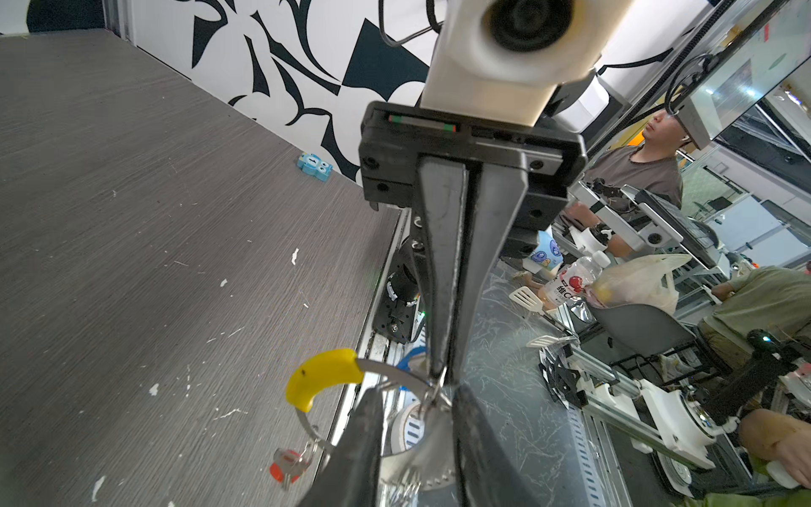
The yellow sleeve at x=322, y=377 sits on which side of the fingers, left or right? left
Tell me the along-axis distance from the gripper's tips to the yellow sleeve at x=322, y=377. Report lengths in centimetres. Just the number. 1.8
